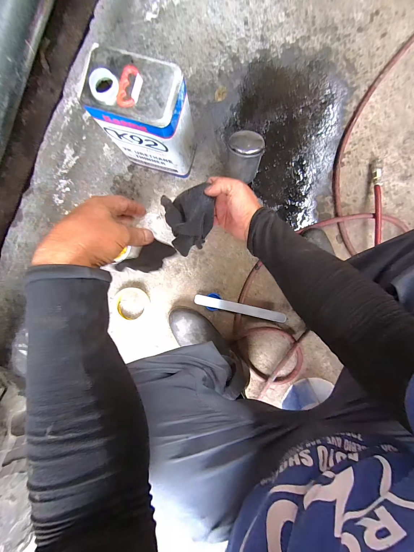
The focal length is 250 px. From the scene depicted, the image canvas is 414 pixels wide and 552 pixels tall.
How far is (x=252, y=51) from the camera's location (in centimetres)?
60.3

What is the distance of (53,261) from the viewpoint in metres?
0.203

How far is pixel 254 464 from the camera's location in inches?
12.08

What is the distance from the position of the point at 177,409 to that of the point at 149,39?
83.2cm

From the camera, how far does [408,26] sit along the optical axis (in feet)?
1.835

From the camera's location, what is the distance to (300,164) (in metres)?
0.615

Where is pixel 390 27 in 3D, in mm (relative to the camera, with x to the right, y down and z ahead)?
(421, -569, 566)

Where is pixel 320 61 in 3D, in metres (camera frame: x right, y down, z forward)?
(0.272, -0.511, 0.589)

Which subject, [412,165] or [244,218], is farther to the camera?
[412,165]

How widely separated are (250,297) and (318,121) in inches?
18.16

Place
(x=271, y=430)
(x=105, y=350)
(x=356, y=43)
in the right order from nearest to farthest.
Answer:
1. (x=105, y=350)
2. (x=271, y=430)
3. (x=356, y=43)

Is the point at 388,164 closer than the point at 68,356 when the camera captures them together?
No

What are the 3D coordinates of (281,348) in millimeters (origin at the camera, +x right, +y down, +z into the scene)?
(199, 193, 656)

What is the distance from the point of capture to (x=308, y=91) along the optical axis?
1.952ft

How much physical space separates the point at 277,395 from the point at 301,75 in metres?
0.805

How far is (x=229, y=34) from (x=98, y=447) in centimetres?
84.6

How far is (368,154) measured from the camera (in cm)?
59.6

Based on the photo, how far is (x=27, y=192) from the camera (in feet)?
2.230

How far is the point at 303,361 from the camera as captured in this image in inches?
25.69

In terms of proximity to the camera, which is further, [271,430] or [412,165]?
[412,165]

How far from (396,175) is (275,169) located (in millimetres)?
287

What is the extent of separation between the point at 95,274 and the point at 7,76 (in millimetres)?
220

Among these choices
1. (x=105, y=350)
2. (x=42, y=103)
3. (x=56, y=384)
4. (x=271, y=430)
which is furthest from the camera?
(x=42, y=103)
